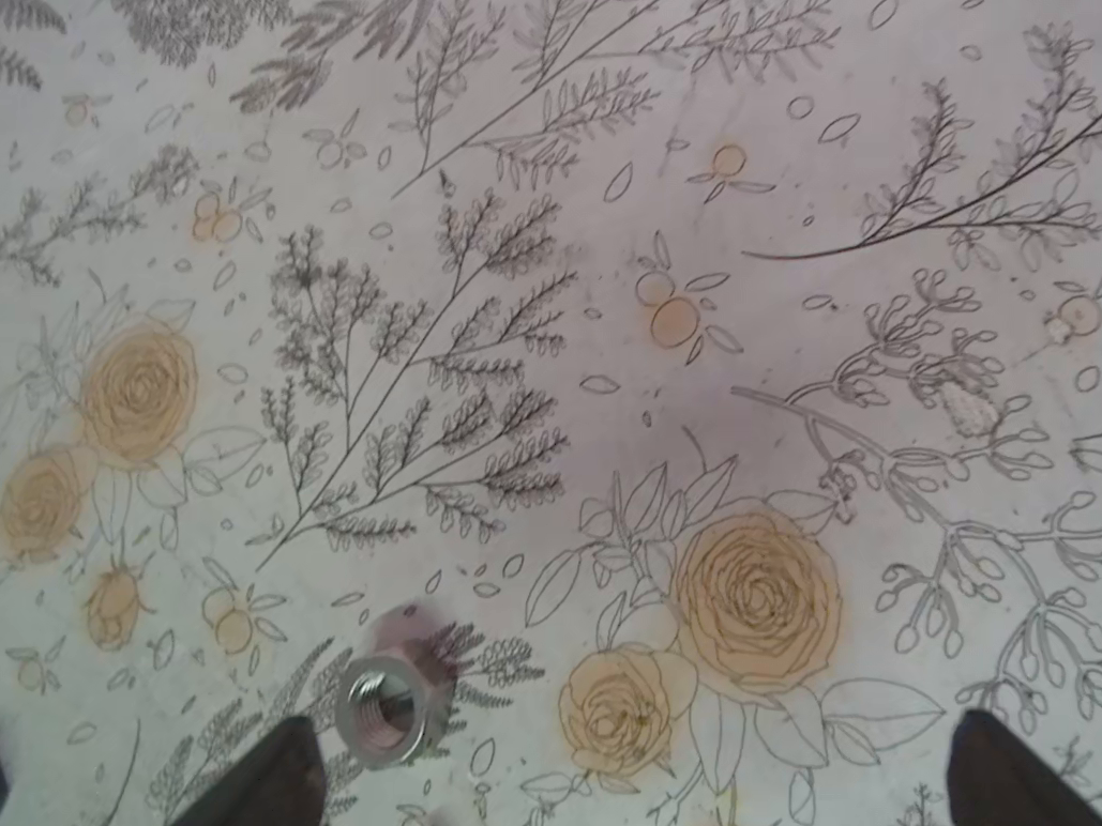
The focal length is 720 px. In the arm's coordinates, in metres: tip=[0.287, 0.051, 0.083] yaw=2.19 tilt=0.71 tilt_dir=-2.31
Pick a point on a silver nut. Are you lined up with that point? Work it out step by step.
Silver nut: at (395, 682)
Spot straight below the gripper: (700, 661)
Error right in the picture ≈ -0.076 m
Error up in the picture ≈ -0.007 m
Picture right, in the arm's axes = (cos(yaw), sin(yaw)) = (cos(2.19), sin(2.19)) = (-0.580, 0.814)
Picture up, in the arm's axes = (-sin(yaw), cos(yaw)) = (-0.814, -0.580)
Move = error right × picture right + error up × picture up = -0.076 × (-0.580, 0.814) + (-0.007) × (-0.814, -0.580) = (0.050, -0.058) m
Target = tip + move = (0.287, 0.051) + (0.050, -0.058) = (0.337, -0.007) m
Length of the move = √(0.050² + (-0.058)²) = 0.077 m
Lined up (within 0.02 m)? 0.077 ≥ 0.02, so no
